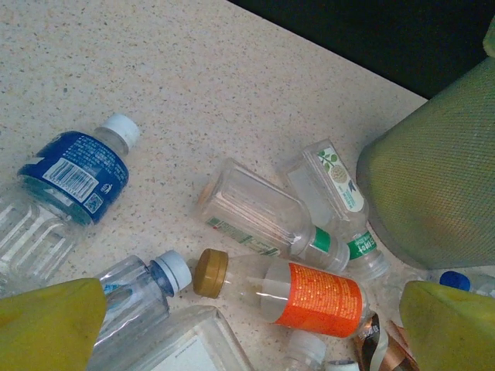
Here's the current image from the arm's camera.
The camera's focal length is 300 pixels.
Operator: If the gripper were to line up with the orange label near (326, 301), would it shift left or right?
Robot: Going by the photo, right.
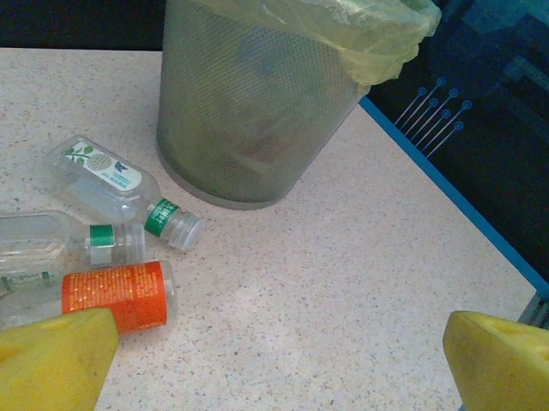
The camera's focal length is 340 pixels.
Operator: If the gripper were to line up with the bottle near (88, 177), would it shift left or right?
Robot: Going by the photo, left.
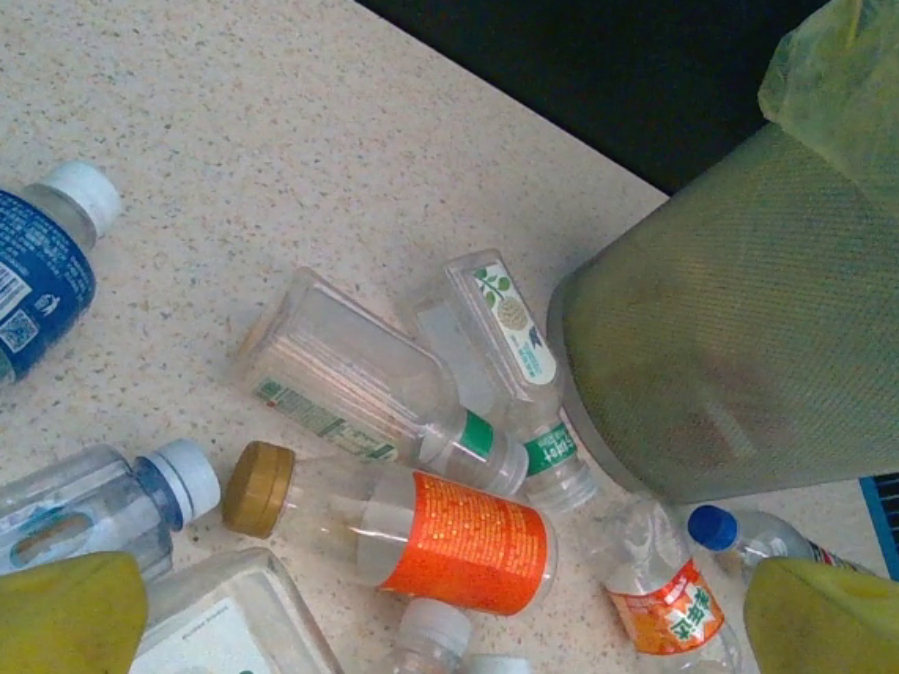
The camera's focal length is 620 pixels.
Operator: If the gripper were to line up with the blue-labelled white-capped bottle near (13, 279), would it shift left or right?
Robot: Going by the photo, left.
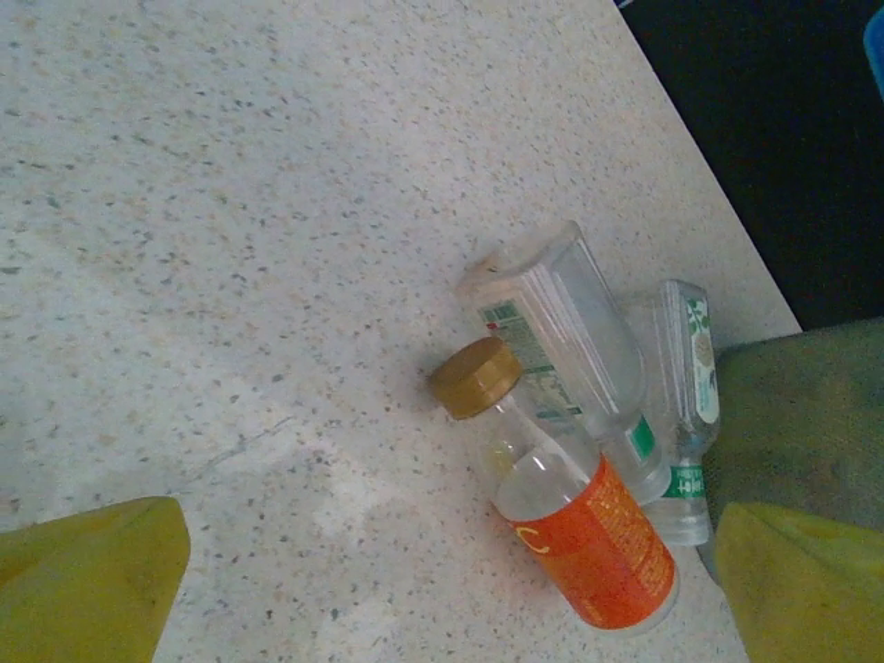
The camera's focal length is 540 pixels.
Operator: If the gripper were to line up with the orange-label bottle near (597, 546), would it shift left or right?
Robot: Going by the photo, right.
